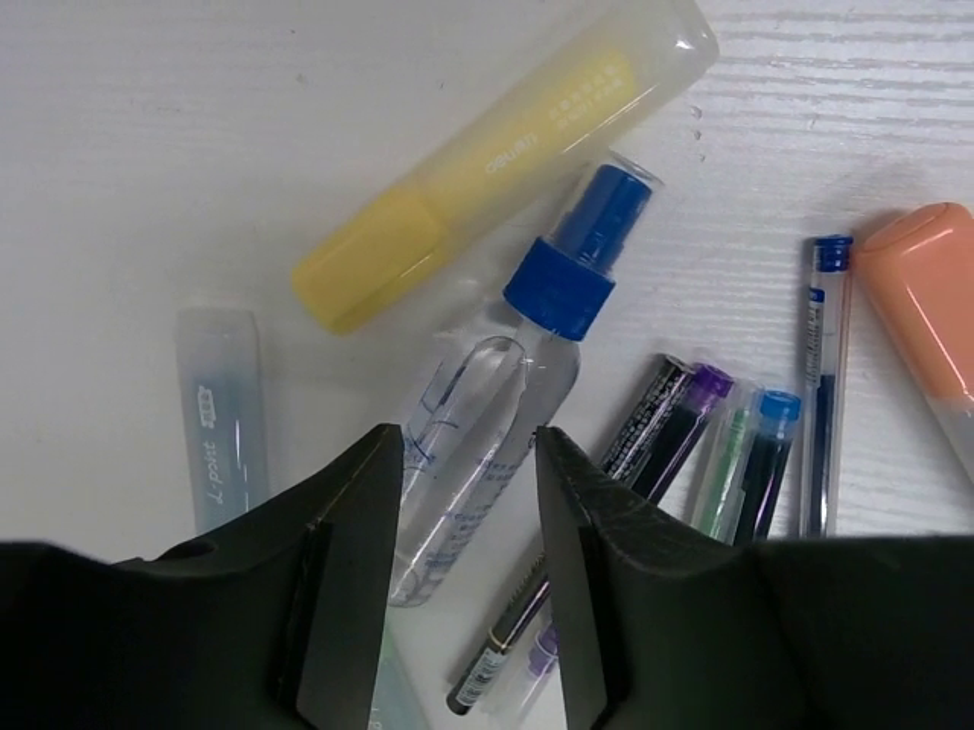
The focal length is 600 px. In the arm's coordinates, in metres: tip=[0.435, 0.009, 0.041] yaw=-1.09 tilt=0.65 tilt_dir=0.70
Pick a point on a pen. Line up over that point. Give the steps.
Pen: pixel (779, 411)
Spot straight below the gripper: (474, 427)
Gap right in the image ≈ 0.079 m
Gap up in the image ≈ 0.004 m
Image right, in the arm's axes = (cos(yaw), sin(yaw)) = (cos(-1.09), sin(-1.09)) = (0.462, -0.887)
Image up, in the arm's axes = (-sin(yaw), cos(yaw)) = (0.887, 0.462)
Move = gap right × image right + gap up × image up = 0.079 × (0.462, -0.887) + 0.004 × (0.887, 0.462) = (0.040, -0.068) m
New position = tip + move = (0.435, 0.009) + (0.040, -0.068) = (0.475, -0.059) m
Distance to move = √(0.040² + (-0.068)²) = 0.079 m
Lined up to begin with (within 0.02 m)? 0.079 ≥ 0.02, so no
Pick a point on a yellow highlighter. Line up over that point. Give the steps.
Yellow highlighter: pixel (647, 49)
Spot straight below the gripper: (474, 427)
Gap right in the image ≈ 0.040 m
Gap up in the image ≈ 0.092 m
Image right, in the arm's axes = (cos(yaw), sin(yaw)) = (cos(-1.09), sin(-1.09)) = (0.462, -0.887)
Image up, in the arm's axes = (-sin(yaw), cos(yaw)) = (0.887, 0.462)
Move = gap right × image right + gap up × image up = 0.040 × (0.462, -0.887) + 0.092 × (0.887, 0.462) = (0.100, 0.007) m
New position = tip + move = (0.435, 0.009) + (0.100, 0.007) = (0.535, 0.016) m
Distance to move = √(0.100² + 0.007²) = 0.100 m
Lined up to begin with (within 0.02 m)? 0.100 ≥ 0.02, so no
